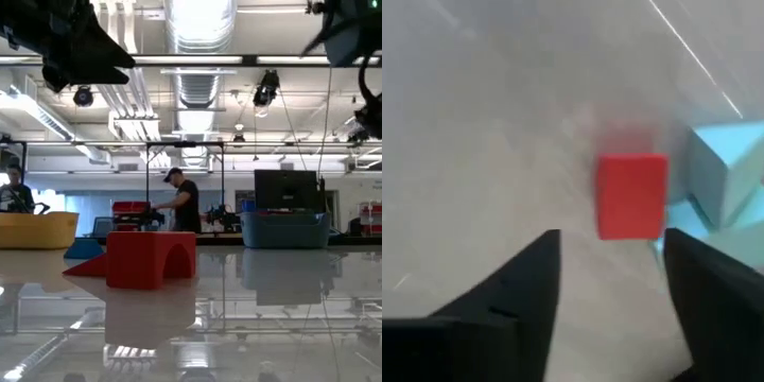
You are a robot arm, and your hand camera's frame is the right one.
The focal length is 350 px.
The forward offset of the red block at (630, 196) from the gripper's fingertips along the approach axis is 4 centimeters.
